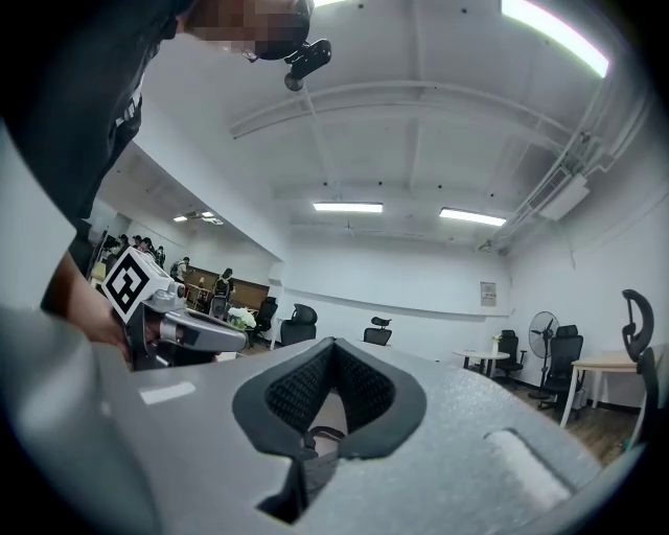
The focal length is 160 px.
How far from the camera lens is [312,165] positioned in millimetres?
2498

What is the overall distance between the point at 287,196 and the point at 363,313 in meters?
2.994

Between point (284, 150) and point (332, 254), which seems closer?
point (284, 150)

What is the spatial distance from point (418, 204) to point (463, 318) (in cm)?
253.1

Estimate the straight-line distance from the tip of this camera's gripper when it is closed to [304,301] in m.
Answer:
3.749

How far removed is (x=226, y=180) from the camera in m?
2.045

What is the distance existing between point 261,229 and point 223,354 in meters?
2.845

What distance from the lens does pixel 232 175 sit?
84.10 inches

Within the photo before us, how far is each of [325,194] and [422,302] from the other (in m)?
2.965

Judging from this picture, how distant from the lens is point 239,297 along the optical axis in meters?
4.138

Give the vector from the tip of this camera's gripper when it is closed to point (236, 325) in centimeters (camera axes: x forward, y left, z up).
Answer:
(58.1, 48.3, -26.6)

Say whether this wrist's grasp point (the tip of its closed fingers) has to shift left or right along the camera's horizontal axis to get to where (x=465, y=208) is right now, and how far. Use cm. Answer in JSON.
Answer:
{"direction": "right", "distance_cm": 235.0}

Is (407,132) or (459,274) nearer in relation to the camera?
(407,132)

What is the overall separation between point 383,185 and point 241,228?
2637 millimetres

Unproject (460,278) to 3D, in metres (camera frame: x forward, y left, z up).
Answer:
(2.892, -2.737, -0.360)

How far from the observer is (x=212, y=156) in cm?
170.5

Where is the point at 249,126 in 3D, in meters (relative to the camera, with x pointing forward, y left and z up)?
(1.783, 1.292, 2.052)

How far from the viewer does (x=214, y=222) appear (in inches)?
155.73

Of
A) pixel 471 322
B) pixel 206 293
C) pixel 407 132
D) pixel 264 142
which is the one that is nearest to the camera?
pixel 407 132

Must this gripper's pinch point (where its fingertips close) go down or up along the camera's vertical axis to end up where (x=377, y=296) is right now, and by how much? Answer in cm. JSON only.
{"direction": "down", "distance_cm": 68.0}

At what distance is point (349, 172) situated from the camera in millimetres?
2509

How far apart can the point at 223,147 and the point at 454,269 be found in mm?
4904

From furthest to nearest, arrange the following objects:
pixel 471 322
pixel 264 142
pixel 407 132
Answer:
pixel 471 322 → pixel 264 142 → pixel 407 132

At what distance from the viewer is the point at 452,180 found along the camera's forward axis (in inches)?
80.81

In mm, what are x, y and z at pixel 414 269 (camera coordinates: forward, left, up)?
(3226, -1744, -155)

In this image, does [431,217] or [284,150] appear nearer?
[284,150]

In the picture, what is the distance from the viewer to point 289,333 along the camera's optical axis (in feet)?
3.500
